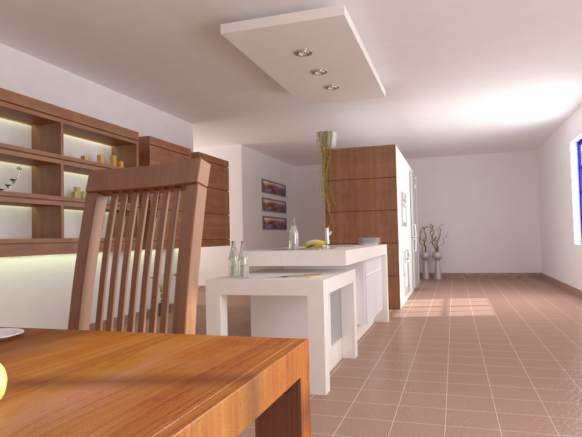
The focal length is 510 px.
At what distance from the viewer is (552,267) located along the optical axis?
8906mm

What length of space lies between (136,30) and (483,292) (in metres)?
6.12

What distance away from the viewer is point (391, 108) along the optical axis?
6.54m

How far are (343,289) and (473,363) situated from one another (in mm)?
1021

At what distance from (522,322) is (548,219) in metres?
4.73

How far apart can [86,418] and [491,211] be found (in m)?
10.8

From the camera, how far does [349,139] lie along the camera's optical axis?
8542 millimetres

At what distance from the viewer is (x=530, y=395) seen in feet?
9.21

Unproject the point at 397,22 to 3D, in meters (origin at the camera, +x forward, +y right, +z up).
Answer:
(3.89, 0.81, 1.48)

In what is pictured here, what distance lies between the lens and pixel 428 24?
13.0 ft

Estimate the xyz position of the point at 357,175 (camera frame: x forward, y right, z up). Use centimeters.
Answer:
(641, 82, 53)

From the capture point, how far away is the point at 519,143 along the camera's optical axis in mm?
9307

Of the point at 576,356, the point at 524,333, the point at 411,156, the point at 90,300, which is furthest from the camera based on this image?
the point at 411,156

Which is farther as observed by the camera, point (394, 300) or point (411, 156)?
point (411, 156)

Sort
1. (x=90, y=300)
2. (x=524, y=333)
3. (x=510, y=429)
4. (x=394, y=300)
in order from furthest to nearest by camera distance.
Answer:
(x=394, y=300)
(x=524, y=333)
(x=510, y=429)
(x=90, y=300)

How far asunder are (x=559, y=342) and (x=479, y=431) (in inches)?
89.1

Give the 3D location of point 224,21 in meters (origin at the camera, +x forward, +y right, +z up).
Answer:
(3.81, -0.49, 1.46)

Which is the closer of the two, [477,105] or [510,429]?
[510,429]

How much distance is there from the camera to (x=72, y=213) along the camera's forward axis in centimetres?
472

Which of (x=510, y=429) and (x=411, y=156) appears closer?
(x=510, y=429)

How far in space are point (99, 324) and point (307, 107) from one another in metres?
5.52

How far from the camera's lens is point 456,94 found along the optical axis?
593 centimetres

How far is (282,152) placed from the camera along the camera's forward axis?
31.9 ft
